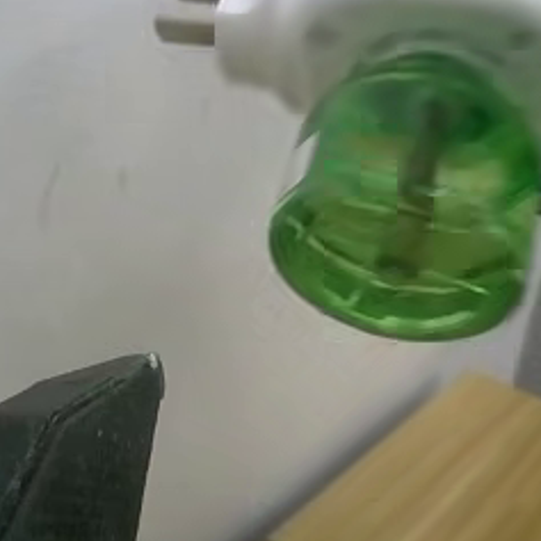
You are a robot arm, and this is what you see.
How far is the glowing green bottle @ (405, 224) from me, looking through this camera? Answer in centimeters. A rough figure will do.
12 cm
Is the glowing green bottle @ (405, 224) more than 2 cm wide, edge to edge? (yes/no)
yes
